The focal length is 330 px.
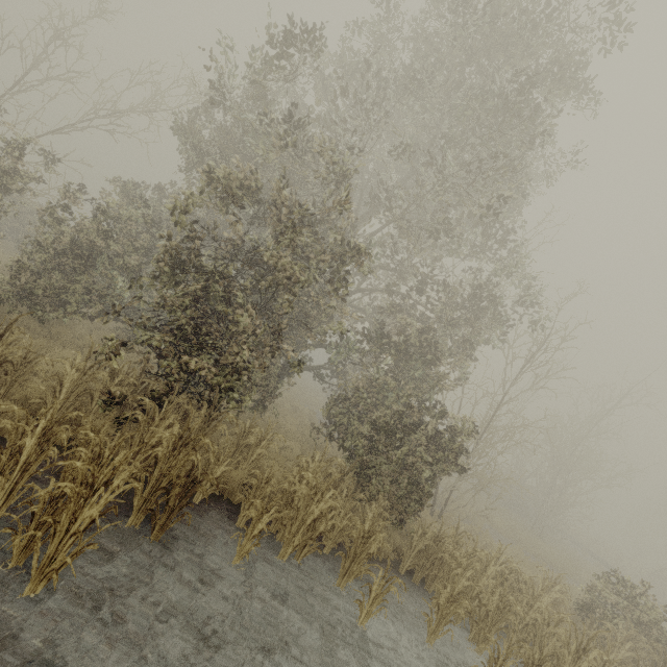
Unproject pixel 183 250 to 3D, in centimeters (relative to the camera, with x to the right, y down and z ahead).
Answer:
(-336, -186, 749)

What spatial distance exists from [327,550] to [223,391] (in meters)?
4.47

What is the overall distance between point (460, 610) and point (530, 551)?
697 inches

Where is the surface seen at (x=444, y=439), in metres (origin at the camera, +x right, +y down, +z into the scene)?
(3.23, 3.08, 9.71)

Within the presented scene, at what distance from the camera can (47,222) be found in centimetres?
1023

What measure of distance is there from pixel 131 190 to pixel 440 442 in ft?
48.9

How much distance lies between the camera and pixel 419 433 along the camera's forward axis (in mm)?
9547

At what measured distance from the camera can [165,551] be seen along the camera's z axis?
525 cm

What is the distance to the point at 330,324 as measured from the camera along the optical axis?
10820 millimetres

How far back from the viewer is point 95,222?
32.4 ft

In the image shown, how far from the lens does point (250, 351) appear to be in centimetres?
705

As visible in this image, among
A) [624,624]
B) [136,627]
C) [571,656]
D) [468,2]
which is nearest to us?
[136,627]

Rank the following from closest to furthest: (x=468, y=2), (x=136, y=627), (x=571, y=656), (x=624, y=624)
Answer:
(x=136, y=627), (x=571, y=656), (x=468, y=2), (x=624, y=624)

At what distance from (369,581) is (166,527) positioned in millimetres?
4905

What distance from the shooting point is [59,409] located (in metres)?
6.39

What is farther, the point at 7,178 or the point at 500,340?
the point at 500,340

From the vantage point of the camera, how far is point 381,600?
608cm

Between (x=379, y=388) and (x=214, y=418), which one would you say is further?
(x=379, y=388)

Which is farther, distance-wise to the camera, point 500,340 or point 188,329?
point 500,340

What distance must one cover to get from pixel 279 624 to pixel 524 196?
42.2 ft

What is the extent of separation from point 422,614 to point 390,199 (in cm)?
1132

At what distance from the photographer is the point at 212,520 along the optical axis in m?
6.57
